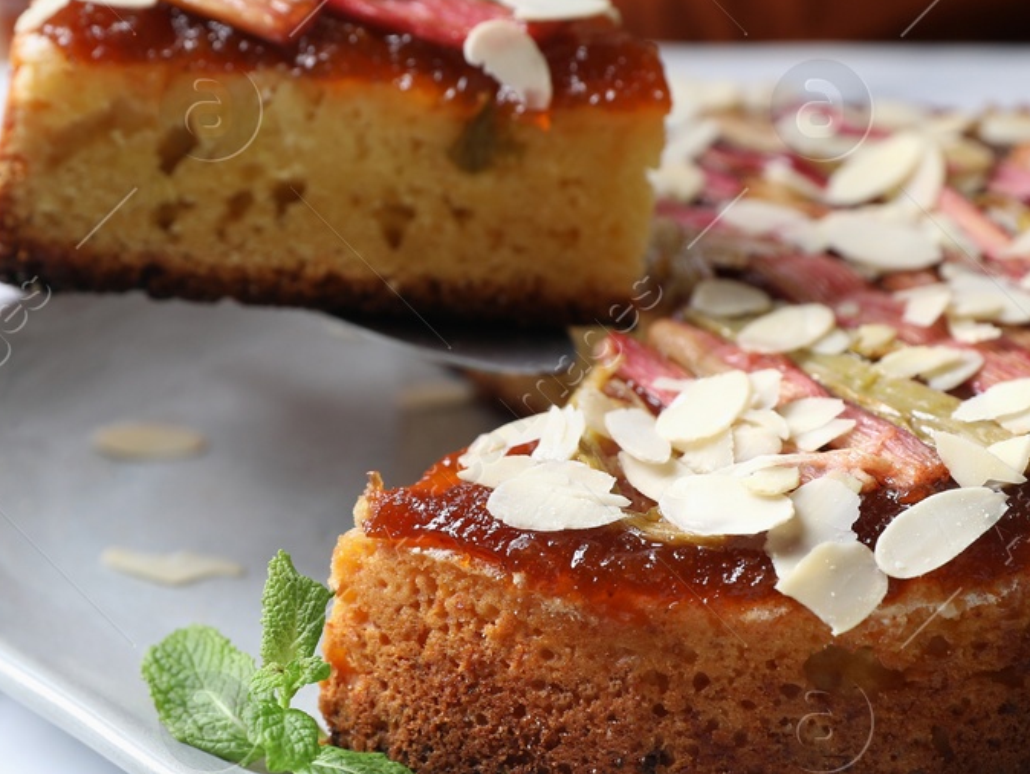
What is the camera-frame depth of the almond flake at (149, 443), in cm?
68.7
